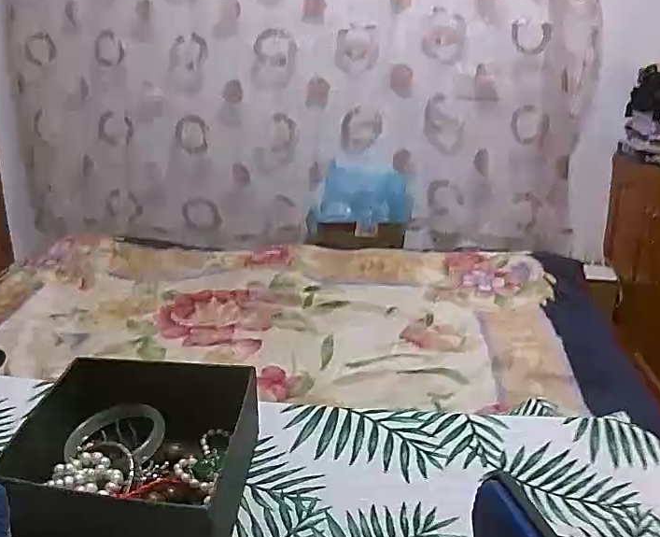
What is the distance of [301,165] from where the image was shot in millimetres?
2133

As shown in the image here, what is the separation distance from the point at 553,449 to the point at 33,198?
236.2 cm

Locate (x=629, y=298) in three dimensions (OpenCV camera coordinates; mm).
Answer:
(1113, 85, 1920)

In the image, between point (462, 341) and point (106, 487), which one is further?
point (462, 341)

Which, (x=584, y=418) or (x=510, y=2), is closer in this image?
(x=584, y=418)

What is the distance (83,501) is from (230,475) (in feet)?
0.259

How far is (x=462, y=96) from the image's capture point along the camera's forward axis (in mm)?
2003

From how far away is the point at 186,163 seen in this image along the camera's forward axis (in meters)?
2.136

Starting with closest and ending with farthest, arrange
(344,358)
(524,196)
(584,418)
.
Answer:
(584,418) < (344,358) < (524,196)

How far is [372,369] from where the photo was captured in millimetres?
1010

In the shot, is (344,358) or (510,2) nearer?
(344,358)

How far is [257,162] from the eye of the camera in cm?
213.0

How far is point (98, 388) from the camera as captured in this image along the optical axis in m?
0.366

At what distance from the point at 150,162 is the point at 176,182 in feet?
0.432

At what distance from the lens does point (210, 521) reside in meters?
0.246

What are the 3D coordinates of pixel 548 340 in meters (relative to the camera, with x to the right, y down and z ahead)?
(0.451, 0.137, 1.116)

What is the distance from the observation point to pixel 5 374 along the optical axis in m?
0.899

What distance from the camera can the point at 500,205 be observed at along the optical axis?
209.6 centimetres

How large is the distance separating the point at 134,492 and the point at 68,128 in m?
2.156

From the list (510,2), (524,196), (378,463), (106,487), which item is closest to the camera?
(106,487)

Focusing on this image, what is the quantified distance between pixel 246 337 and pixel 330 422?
73.7cm

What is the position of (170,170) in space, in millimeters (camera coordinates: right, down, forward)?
(-606, -386, 2144)

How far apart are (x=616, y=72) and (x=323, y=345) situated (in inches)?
65.56
